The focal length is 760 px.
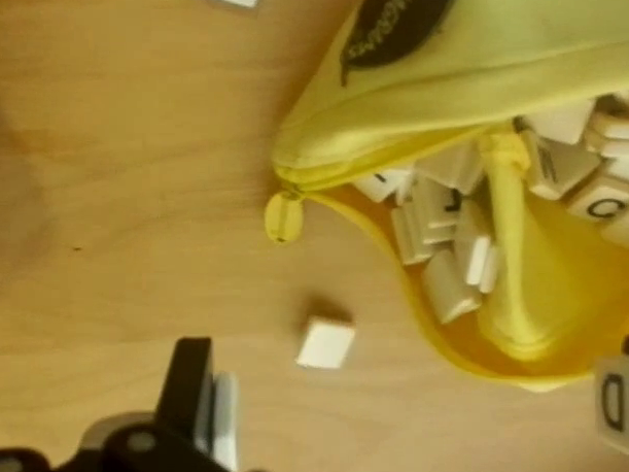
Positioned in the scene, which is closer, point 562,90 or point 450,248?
point 562,90

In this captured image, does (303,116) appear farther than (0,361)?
No

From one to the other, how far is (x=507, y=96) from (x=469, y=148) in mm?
29

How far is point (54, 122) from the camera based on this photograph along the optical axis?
24.8 cm

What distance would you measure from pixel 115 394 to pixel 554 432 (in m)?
0.172

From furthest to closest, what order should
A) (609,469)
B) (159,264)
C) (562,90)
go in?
(609,469) → (159,264) → (562,90)

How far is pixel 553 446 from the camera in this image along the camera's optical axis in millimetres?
300

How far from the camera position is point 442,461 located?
0.302 meters

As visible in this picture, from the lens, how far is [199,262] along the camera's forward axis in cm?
26.8

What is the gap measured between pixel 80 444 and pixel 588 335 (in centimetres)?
18.8

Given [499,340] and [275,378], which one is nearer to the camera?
[499,340]

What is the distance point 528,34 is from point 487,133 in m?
0.027

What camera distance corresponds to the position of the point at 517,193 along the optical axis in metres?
0.208

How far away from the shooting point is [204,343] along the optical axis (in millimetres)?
148

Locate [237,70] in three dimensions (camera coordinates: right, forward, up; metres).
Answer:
(-0.025, 0.243, 0.053)

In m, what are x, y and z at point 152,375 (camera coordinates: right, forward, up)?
(-0.062, 0.285, -0.054)

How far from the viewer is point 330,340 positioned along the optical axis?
0.274m

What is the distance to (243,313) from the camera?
0.905ft

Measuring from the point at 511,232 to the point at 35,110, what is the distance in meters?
0.155

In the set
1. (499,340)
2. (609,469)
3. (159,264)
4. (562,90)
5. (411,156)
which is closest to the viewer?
(562,90)

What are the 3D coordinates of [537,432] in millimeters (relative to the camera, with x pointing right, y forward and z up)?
(87, 297, -77)

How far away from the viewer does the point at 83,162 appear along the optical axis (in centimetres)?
25.3

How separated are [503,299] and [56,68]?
0.156 m
